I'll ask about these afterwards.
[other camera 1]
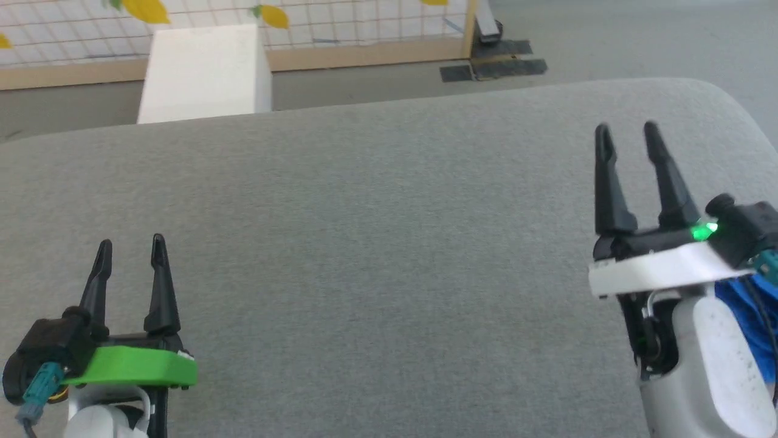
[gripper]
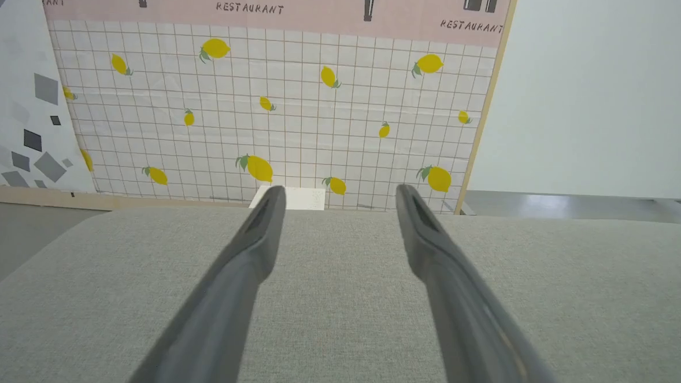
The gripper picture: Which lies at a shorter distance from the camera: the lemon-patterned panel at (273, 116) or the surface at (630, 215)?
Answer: The lemon-patterned panel at (273, 116).
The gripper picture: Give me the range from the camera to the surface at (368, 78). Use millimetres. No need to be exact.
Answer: 775 mm.
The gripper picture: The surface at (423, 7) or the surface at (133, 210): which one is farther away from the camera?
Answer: The surface at (423, 7).
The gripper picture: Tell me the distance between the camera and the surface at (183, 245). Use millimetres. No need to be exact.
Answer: 328 mm.
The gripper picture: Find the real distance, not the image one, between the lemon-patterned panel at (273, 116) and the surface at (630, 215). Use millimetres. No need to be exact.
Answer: 1584 mm.
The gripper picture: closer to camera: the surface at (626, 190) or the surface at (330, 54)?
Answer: The surface at (330, 54).
